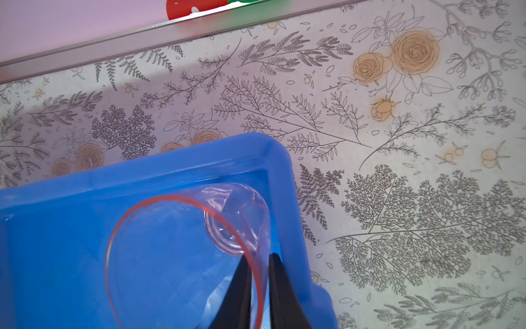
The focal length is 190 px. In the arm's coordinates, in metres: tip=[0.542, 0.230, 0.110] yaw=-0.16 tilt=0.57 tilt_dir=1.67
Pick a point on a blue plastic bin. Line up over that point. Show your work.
Blue plastic bin: at (61, 215)
Going straight down, the gripper lands at: (257, 265)
Error right in the image ≈ -0.245 m
Error up in the image ≈ 0.001 m
Image right, in the arm's axes = (cos(yaw), sin(yaw)) = (cos(-0.16), sin(-0.16)) = (0.987, -0.159)
Image up, in the arm's axes = (-sin(yaw), cos(yaw)) = (0.159, 0.987)
Move = error right × image right + error up × image up = -0.245 × (0.987, -0.159) + 0.001 × (0.159, 0.987) = (-0.242, 0.040) m
Target = tip + move = (0.542, 0.230) + (-0.242, 0.040) = (0.300, 0.270) m
Distance to move = √((-0.242)² + 0.040²) = 0.245 m
Lined up to begin with (within 0.02 m)? 0.245 ≥ 0.02, so no
